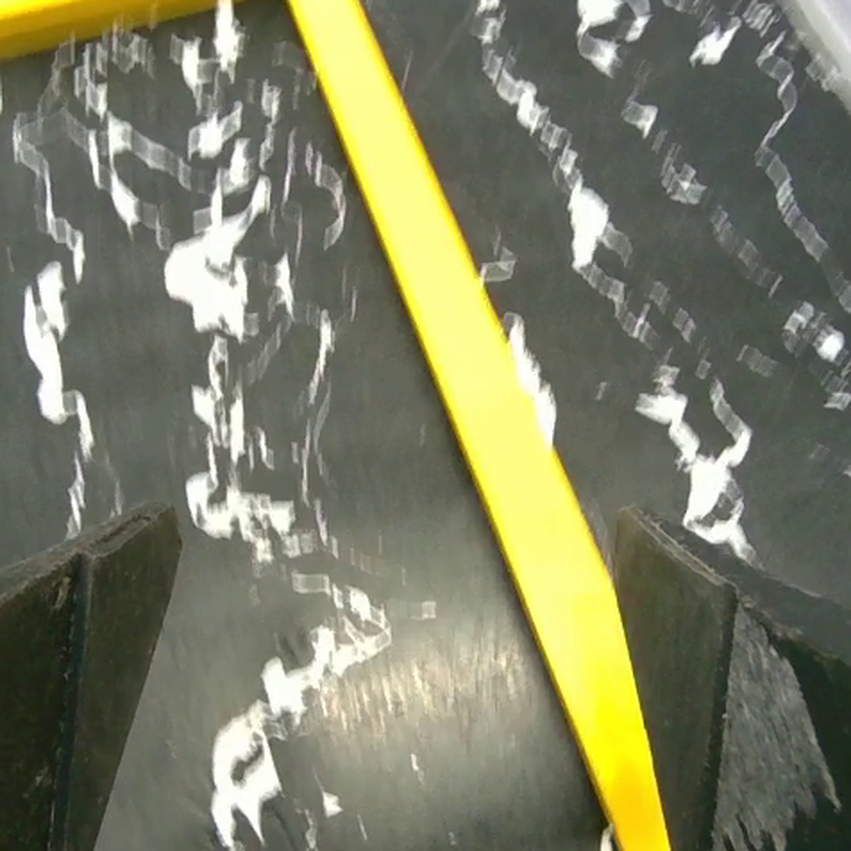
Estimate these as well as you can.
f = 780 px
How far off is the yellow bar at 558,569 from whoever took this picture? Use cm. Answer: About 19.7 cm
The yellow bar at 558,569, left of the hand or right of it? Answer: Right
